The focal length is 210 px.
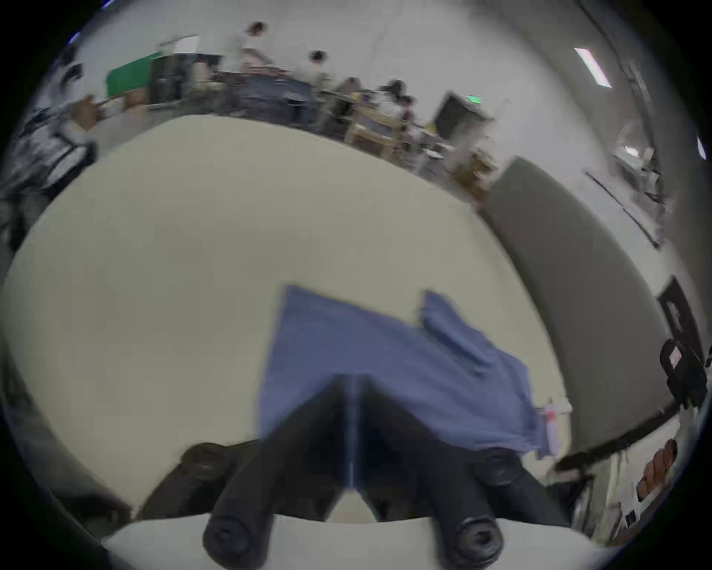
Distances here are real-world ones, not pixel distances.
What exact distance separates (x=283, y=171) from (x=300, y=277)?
0.441m

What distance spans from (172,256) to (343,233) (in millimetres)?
366

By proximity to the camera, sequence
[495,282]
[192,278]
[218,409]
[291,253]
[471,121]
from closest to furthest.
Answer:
[218,409], [192,278], [291,253], [495,282], [471,121]

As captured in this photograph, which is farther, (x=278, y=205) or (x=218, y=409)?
(x=278, y=205)

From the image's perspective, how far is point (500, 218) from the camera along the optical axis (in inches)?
40.14

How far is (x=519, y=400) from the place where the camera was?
1.165ft

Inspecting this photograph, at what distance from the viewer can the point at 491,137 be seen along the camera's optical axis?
4194 mm

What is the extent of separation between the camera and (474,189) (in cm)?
432.7

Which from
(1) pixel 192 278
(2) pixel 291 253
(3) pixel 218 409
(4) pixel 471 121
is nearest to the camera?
(3) pixel 218 409

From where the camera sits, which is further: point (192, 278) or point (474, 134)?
point (474, 134)

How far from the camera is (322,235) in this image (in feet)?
1.474

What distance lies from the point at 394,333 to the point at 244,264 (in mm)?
285

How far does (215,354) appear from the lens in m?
0.228

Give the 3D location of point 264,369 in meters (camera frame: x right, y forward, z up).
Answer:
(-0.118, 0.243, -0.109)

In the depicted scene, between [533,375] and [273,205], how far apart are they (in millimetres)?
844

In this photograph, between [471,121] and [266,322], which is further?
[471,121]

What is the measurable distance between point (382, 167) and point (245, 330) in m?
1.037

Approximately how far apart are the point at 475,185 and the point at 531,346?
204.66 inches

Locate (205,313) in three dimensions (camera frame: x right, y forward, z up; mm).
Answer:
(-218, 254, -40)

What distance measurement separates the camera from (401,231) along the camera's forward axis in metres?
0.592

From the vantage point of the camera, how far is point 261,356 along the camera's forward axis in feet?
0.830

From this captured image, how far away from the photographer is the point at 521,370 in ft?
1.330

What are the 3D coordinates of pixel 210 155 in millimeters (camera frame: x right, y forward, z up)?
(-503, 522, 452)
